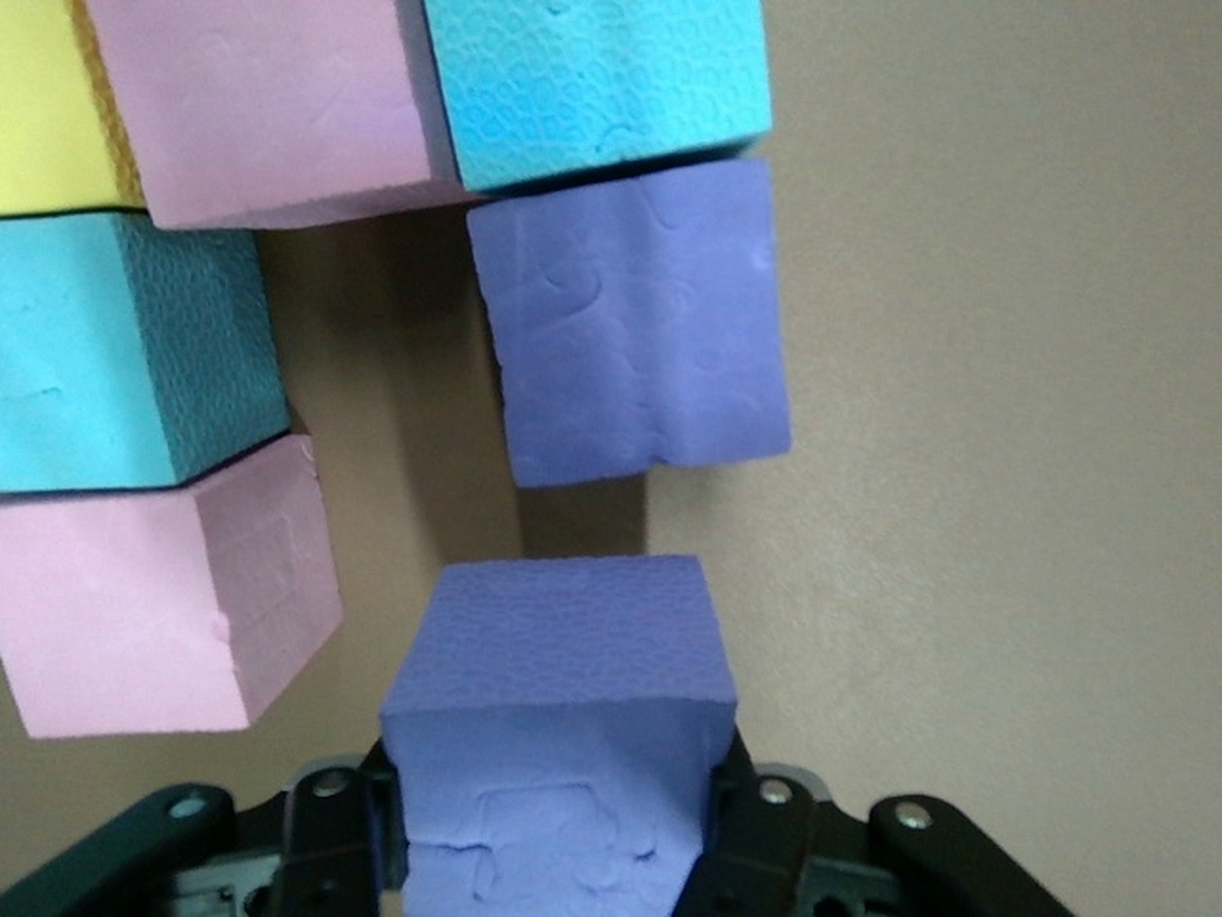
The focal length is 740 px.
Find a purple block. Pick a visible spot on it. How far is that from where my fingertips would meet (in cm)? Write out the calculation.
Where the fingertips would meet: at (570, 746), depth ≈ 16.4 cm
Purple block: at (631, 291), depth ≈ 14.7 cm
Ahead = object depth - fingertip depth = 14.7 - 16.4 = -1.7 cm
Right of the fingertips ≈ 1.3 cm
Down from the fingertips ≈ -9.7 cm
Straight-line distance = sqrt(ahead^2 + right^2 + down^2) = sqrt((-1.7)^2 + 1.3^2 + (-9.7)^2) = 9.9 cm
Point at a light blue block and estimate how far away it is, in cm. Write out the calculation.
Position in the image: (138, 354)
Edges: (144, 216), (144, 486)
Span in pixels = 486 - 216 = 270 px
Physical span ≈ 5.7 cm
Depth = focal length * physical span / span in pixels = 740 * 5.7 / 270 = 15.6 cm
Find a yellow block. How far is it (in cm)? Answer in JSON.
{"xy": [65, 153], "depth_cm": 14.2}
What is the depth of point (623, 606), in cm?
15.1
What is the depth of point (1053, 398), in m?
0.20
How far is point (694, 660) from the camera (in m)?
0.13
